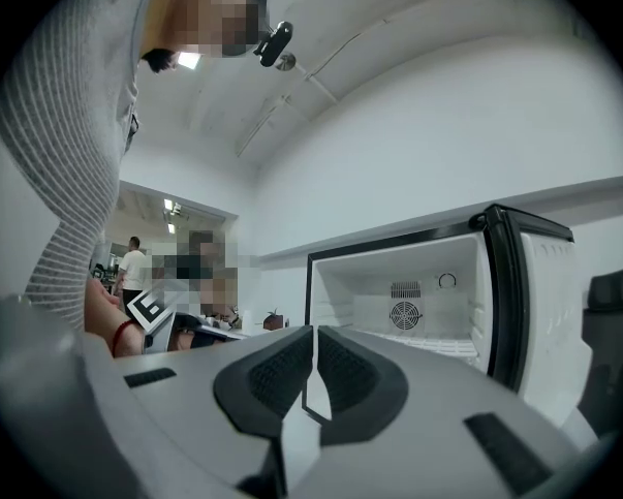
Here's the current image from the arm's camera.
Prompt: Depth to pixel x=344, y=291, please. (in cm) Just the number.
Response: 49.3

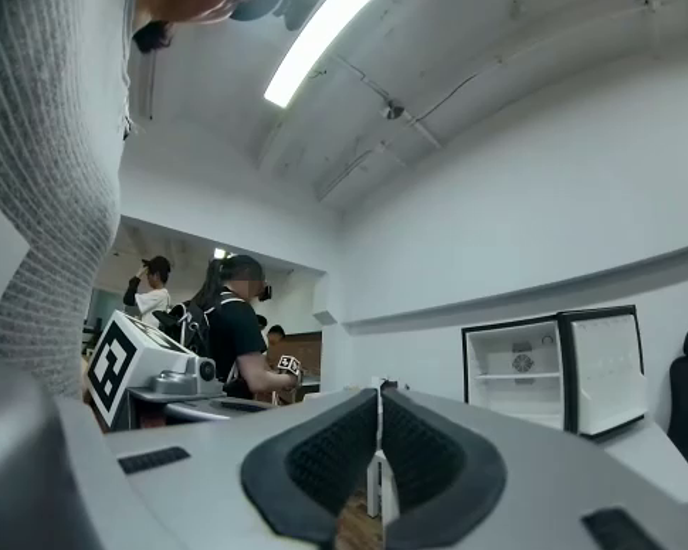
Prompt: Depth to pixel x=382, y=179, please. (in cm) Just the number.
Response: 258.7

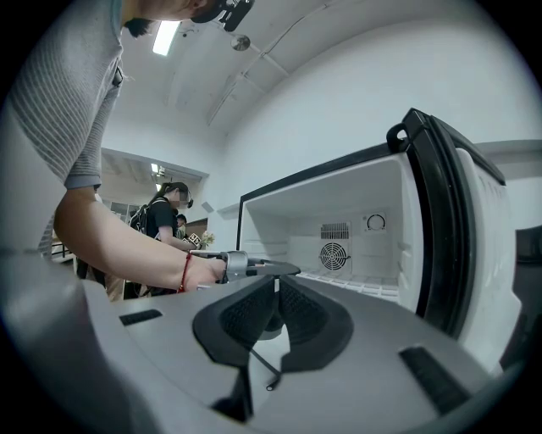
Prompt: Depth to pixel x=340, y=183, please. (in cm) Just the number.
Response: 20.4

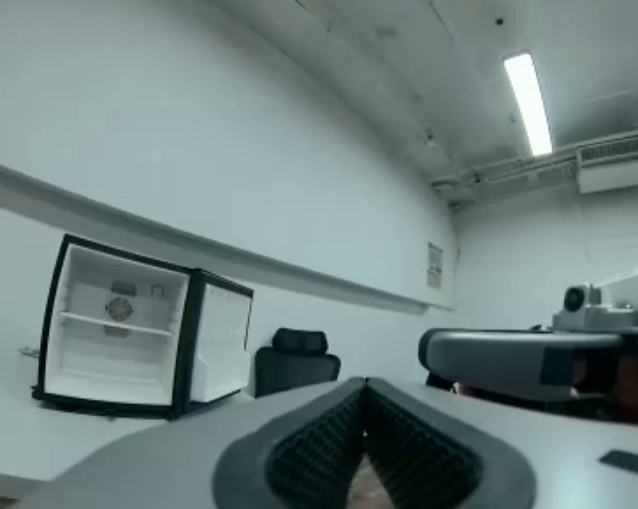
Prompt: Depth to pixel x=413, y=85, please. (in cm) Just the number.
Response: 215.4

